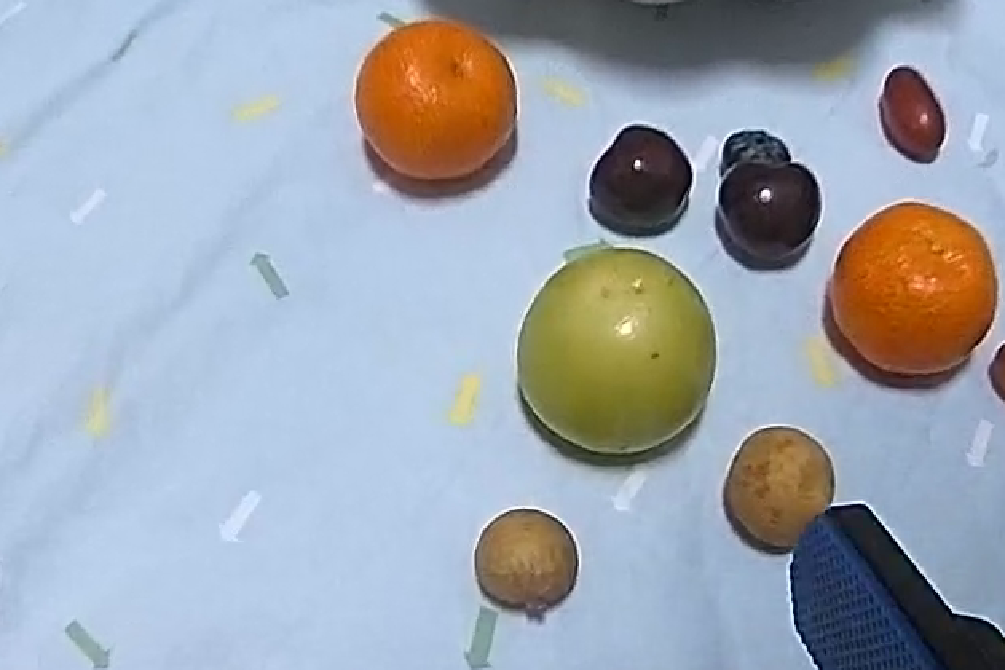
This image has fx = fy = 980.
- Relative to the orange fruit seen at x=434, y=96, which way is the small brown fruit seen at x=780, y=485 in the photo: right or left?
= right
- In the frame, is the green apple to the right or to the left of the orange fruit seen at x=434, y=96?
= right
- To get the small brown fruit seen at x=780, y=485 to the orange fruit seen at x=434, y=96, which way does it have to go in the frame: down or up?
= up
